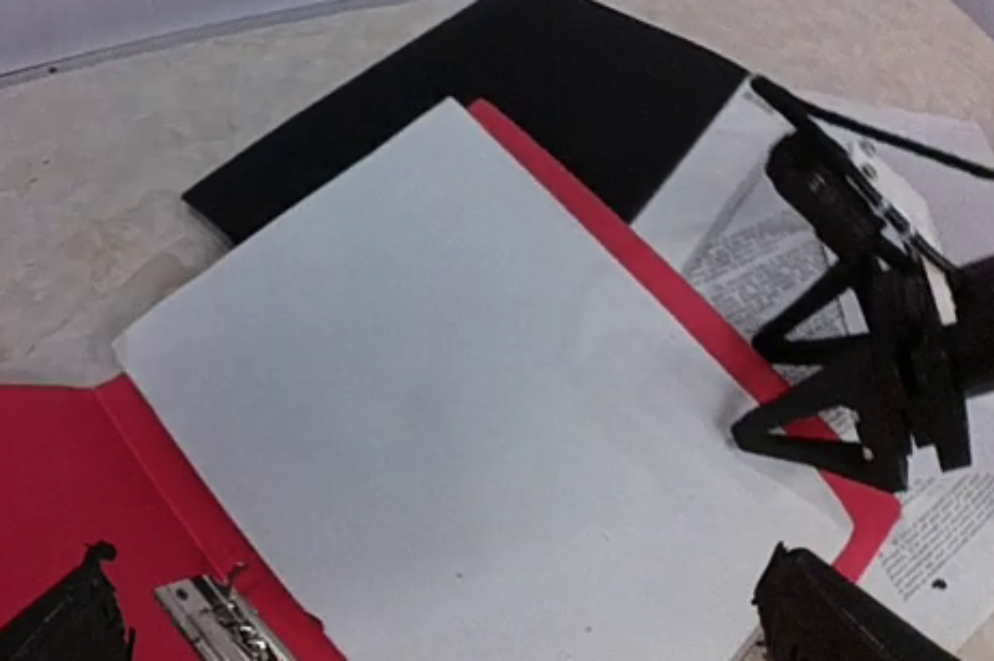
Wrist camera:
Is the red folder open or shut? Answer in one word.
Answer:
Open
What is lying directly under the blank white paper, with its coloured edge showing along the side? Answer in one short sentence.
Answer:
The blank white paper is lying on a red folder.
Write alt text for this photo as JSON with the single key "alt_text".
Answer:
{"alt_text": "A black robotic gripper reaches over white paper in a red folder, with a black item and printed pages nearby."}
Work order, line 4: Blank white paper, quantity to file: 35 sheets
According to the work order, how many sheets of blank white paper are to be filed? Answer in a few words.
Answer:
35 sheets
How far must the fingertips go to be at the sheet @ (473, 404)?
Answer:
22.4 cm
